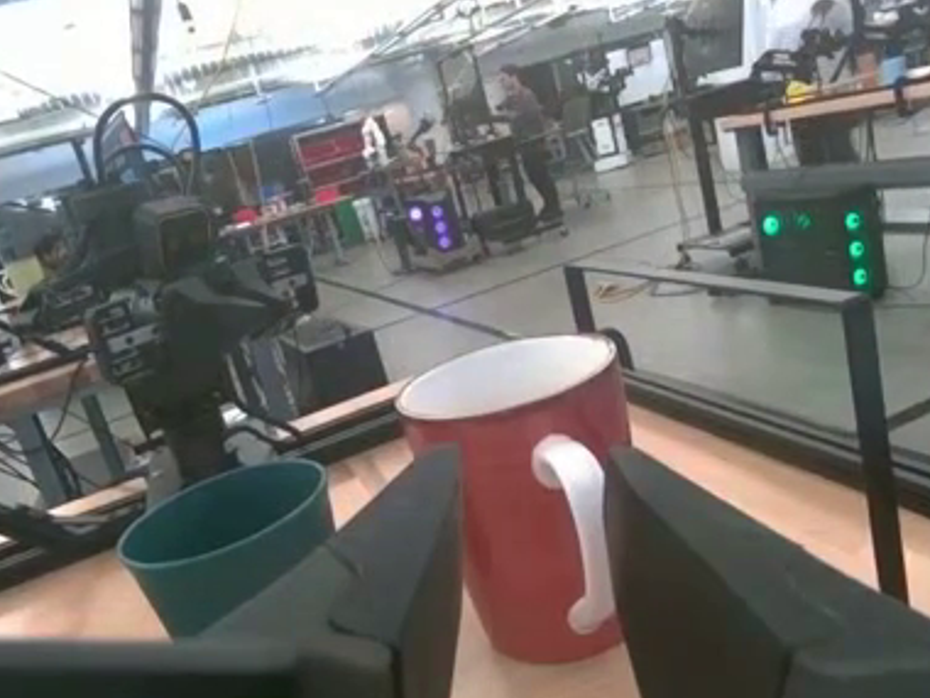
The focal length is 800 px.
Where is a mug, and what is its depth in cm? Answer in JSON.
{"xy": [512, 495], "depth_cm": 29.8}
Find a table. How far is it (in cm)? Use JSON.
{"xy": [772, 581], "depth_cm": 6.9}
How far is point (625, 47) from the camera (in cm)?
508.4
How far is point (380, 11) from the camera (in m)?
5.043
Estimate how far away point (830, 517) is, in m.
0.466
